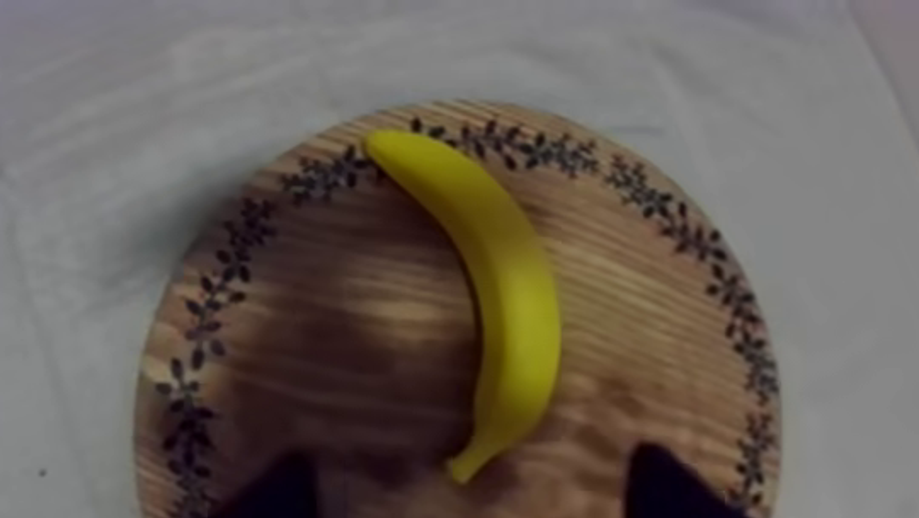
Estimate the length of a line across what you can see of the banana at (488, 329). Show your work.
Physical size: about 12.6 cm
Opposite edges: (441, 142), (517, 441)
Size in the image = sqrt((517 - 441)^2 + (441 - 142)^2) = 309 px
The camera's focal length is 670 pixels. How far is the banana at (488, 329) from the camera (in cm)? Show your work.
Distance from the camera = focal length * physical size / size in the image = 670 * 12.6 / 309 = 27.3 cm
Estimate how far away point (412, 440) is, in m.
0.279
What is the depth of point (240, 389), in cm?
25.8
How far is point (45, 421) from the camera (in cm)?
23.3
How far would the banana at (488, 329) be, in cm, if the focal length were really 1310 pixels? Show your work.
Distance from the camera = focal length * physical size / size in the image = 1310 * 12.6 / 309 = 53.4 cm
